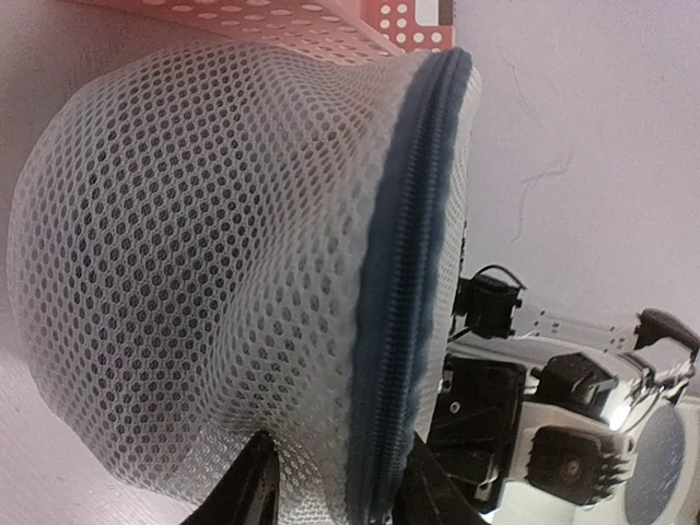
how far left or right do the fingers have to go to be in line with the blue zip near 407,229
right by 0.013 m
